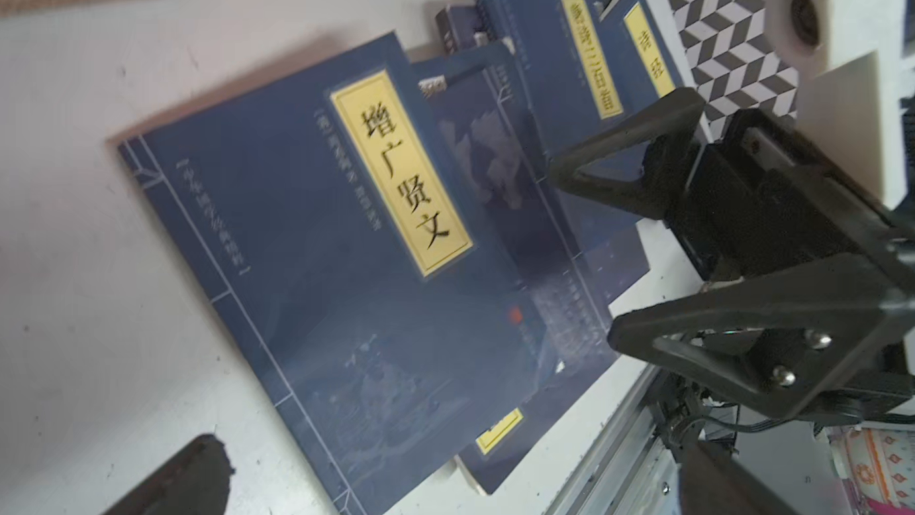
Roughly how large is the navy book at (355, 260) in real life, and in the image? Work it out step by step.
Real span: about 18.9 cm
Edges: (255, 91), (465, 445)
Span in the image = sqrt((465 - 255)^2 + (445 - 91)^2) = 412 px
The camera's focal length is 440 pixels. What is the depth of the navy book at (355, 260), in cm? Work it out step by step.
Distance = focal length * real span / span in the image = 440 * 18.9 / 412 = 20.2 cm
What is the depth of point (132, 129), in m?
0.197
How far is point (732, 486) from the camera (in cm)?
7.9
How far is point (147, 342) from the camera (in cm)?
18.3
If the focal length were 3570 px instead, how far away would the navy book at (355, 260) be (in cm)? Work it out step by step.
Distance = focal length * real span / span in the image = 3570 * 18.9 / 412 = 163.8 cm
